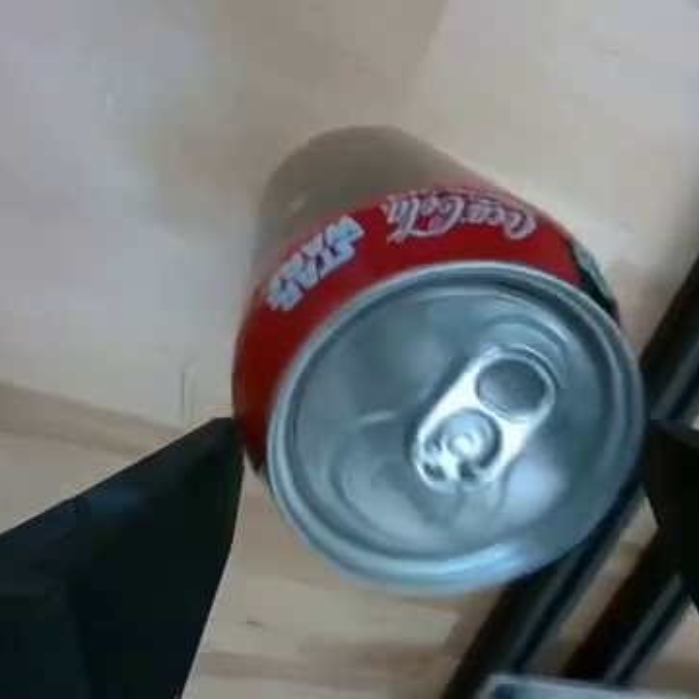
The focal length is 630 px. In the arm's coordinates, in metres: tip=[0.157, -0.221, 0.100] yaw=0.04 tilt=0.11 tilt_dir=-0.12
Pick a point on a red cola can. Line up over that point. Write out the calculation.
Red cola can: pixel (437, 395)
Going straight down, the gripper lands at: (459, 453)
Offset right in the picture ≈ -0.006 m
Offset up in the picture ≈ 0.017 m
Picture right, in the arm's axes = (cos(yaw), sin(yaw)) = (cos(0.04), sin(0.04)) = (0.999, 0.040)
Picture up, in the arm's axes = (-sin(yaw), cos(yaw)) = (-0.040, 0.999)
Move = offset right × picture right + offset up × picture up = -0.006 × (0.999, 0.040) + 0.017 × (-0.040, 0.999) = (-0.007, 0.017) m
New position = tip + move = (0.157, -0.221) + (-0.007, 0.017) = (0.150, -0.204) m
Distance to move = √((-0.007)² + 0.017²) = 0.018 m
Lined up before moving (within 0.02 m)? 0.018 < 0.02, so yes
